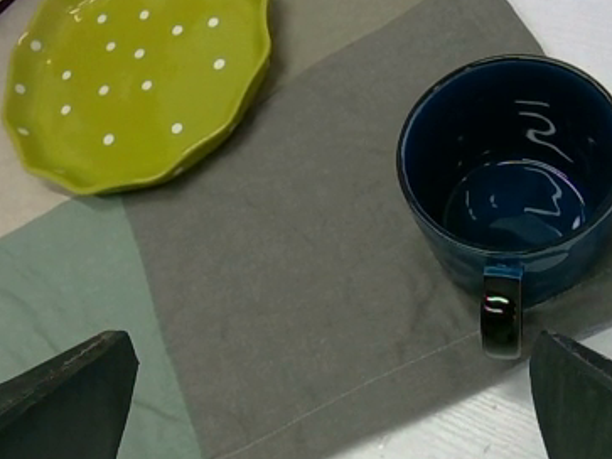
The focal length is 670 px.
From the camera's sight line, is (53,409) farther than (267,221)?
No

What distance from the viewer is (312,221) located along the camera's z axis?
365 mm

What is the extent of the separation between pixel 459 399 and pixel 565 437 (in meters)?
0.191

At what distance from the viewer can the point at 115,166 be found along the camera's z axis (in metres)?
0.419

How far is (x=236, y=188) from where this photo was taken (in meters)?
0.389

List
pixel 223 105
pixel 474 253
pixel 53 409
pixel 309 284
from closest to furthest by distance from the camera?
pixel 53 409
pixel 474 253
pixel 309 284
pixel 223 105

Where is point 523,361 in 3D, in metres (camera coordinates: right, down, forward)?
(0.101, 0.062, 0.303)

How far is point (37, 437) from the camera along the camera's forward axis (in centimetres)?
10.3

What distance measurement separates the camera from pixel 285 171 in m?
0.383

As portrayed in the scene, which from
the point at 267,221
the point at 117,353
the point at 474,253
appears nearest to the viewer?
the point at 117,353

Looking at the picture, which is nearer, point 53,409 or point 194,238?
point 53,409

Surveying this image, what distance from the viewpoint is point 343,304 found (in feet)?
1.120

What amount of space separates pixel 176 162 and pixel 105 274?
3.09 inches

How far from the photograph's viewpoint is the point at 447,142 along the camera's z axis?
12.09 inches

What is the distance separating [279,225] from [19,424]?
0.277m

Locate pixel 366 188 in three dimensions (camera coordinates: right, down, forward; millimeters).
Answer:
(33, -22, 362)

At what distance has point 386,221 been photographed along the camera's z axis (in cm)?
35.1

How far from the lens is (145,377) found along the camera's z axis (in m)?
0.361

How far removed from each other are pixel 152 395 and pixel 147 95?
192 mm

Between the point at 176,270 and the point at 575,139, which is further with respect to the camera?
the point at 176,270

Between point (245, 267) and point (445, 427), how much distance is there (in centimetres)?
13.7

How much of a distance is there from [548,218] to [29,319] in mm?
301

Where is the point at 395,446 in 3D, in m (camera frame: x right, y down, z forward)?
(0.042, 0.103, 0.310)
